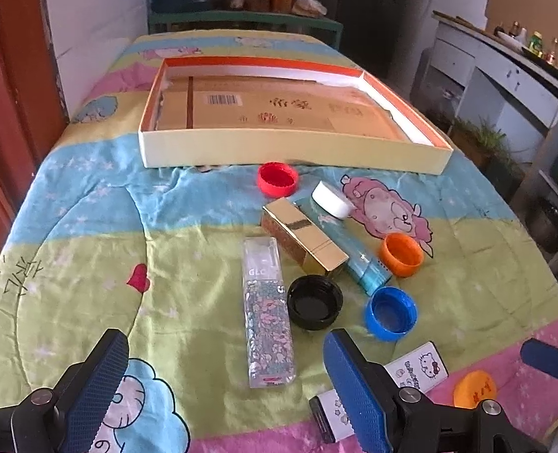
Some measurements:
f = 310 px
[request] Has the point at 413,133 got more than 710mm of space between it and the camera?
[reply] no
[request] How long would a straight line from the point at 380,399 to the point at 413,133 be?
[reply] 341mm
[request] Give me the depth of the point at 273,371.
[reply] 125mm
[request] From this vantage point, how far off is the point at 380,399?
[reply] 73mm
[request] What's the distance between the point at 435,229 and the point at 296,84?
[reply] 283mm
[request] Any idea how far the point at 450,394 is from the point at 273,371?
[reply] 111mm
